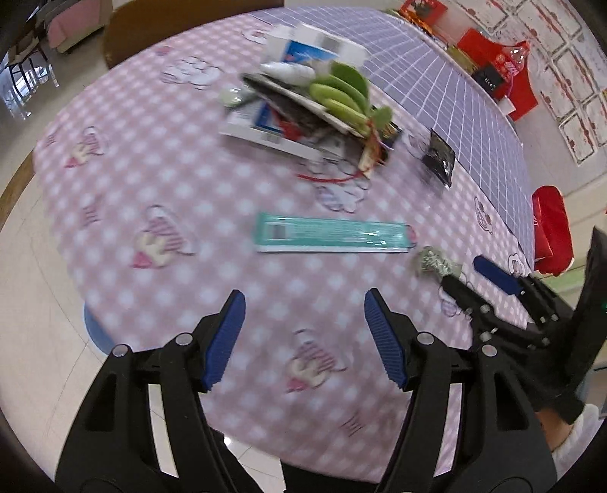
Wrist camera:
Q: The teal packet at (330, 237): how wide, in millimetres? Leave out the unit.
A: 28
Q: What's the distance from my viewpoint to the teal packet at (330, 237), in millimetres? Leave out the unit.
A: 185
